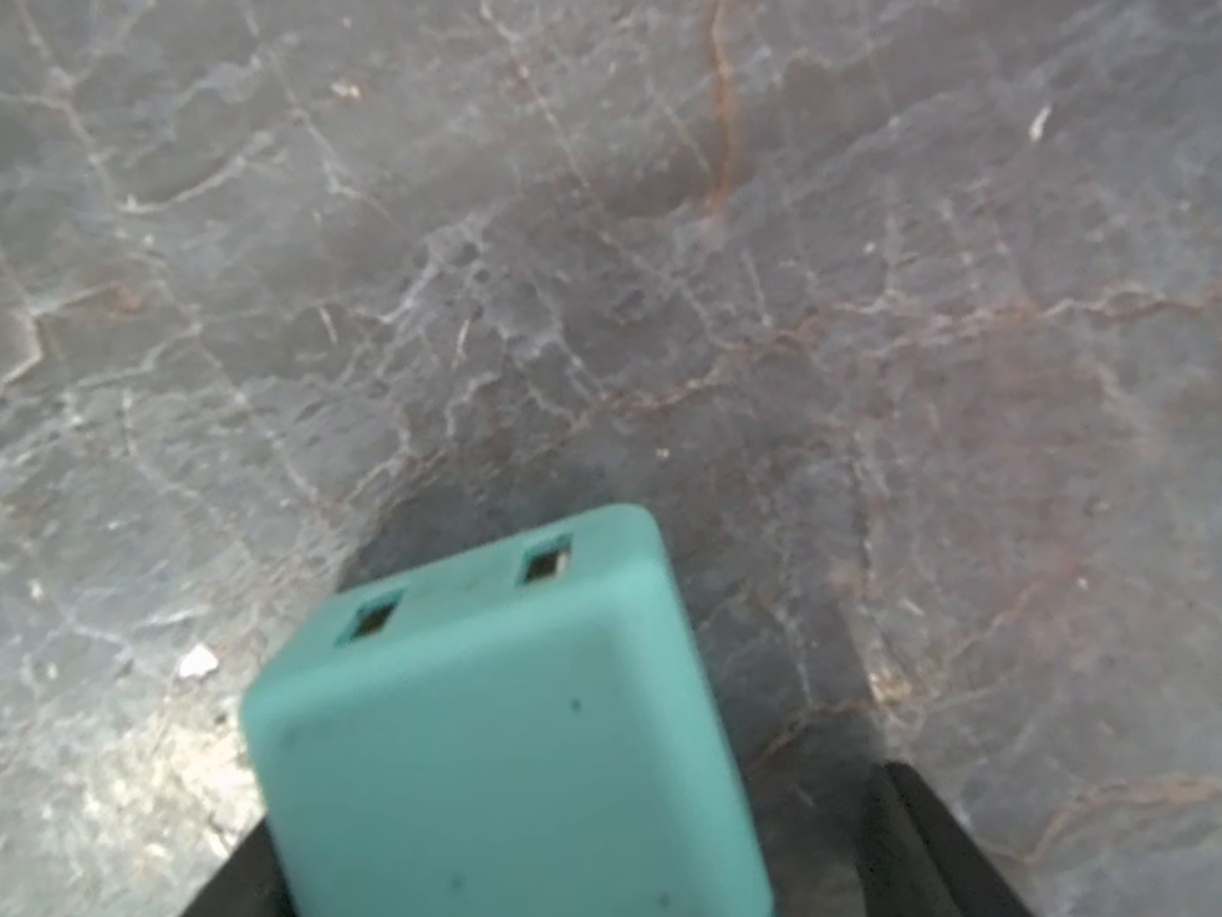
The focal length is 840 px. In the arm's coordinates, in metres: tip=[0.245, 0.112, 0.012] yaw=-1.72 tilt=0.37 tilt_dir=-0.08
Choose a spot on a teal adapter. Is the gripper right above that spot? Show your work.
Teal adapter: at (515, 844)
Where the gripper would land: (595, 845)
Gap right in the picture ~ -0.006 m
Gap up in the picture ~ 0.014 m
Picture right, in the arm's axes = (cos(yaw), sin(yaw)) = (cos(-1.72), sin(-1.72)) = (-0.149, -0.989)
Picture up, in the arm's axes = (-sin(yaw), cos(yaw)) = (0.989, -0.149)
Move = gap right * picture right + gap up * picture up = -0.006 * (-0.149, -0.989) + 0.014 * (0.989, -0.149) = (0.015, 0.004) m
Target = tip + move = (0.245, 0.112) + (0.015, 0.004) = (0.260, 0.116) m
Length of the move = sqrt(0.015**2 + 0.004**2) = 0.016 m
Lined up (within 0.02 m)? 0.016 < 0.02, so yes
